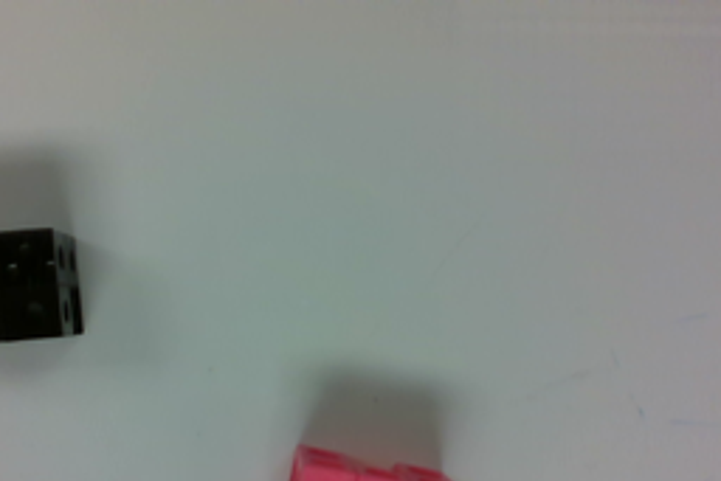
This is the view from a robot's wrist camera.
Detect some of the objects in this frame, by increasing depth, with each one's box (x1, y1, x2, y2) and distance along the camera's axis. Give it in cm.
- black plastic block: [0, 231, 79, 287], 30.1 cm
- black plastic block: [3, 287, 82, 340], 30.2 cm

